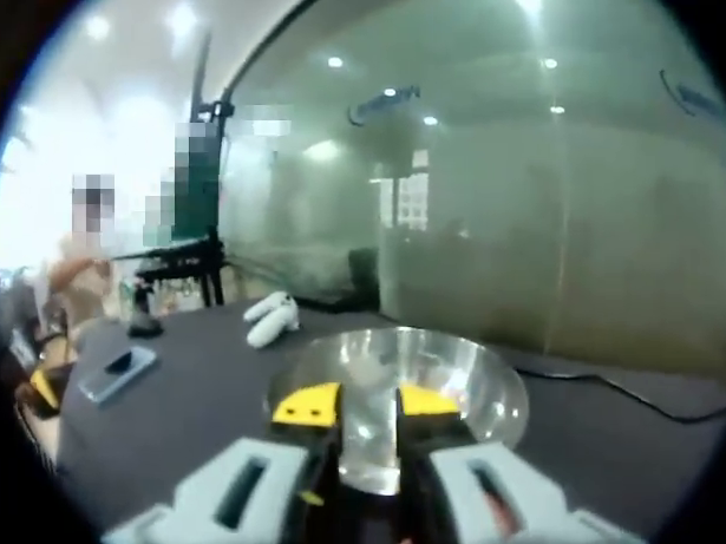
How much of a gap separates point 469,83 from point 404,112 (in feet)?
0.573

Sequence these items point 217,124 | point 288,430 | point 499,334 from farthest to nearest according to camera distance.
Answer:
point 217,124, point 499,334, point 288,430

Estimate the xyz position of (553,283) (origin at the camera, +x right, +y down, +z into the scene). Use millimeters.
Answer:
(326, 21, 336)

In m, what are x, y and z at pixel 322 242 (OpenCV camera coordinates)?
(-0.128, -0.094, 0.786)

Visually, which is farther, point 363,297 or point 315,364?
point 363,297

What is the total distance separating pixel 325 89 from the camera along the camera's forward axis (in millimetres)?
669

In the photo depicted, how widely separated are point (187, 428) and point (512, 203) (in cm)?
57.9

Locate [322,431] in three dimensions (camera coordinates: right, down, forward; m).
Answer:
(-0.013, 0.052, 0.069)

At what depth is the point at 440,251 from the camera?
1.639 feet

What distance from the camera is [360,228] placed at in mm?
656

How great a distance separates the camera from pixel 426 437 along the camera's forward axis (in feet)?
0.212

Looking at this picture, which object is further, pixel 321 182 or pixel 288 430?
pixel 321 182

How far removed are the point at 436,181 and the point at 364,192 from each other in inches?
8.31

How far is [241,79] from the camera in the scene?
1364 millimetres

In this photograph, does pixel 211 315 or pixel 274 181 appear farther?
pixel 274 181

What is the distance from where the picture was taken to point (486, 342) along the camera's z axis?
446 millimetres

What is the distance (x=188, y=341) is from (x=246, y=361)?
15.9 centimetres

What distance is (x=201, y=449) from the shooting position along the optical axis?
6.38 inches

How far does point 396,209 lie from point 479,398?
0.465 metres

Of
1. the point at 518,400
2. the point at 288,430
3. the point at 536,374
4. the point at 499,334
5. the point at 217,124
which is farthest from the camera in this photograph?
the point at 217,124

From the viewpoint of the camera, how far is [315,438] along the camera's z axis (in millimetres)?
64

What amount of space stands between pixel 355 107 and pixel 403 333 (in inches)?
24.61

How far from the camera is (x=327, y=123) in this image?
683 mm
